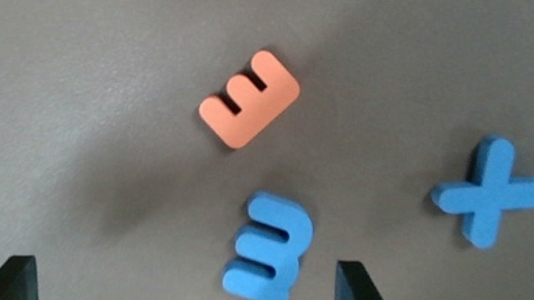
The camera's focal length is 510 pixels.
Moving straight along its axis, the tool tip reaches the level of the orange letter seen at (259, 106) after 12 millimetres.
To be in line with the orange letter seen at (259, 106), the fingertips should slide 24 millimetres right.
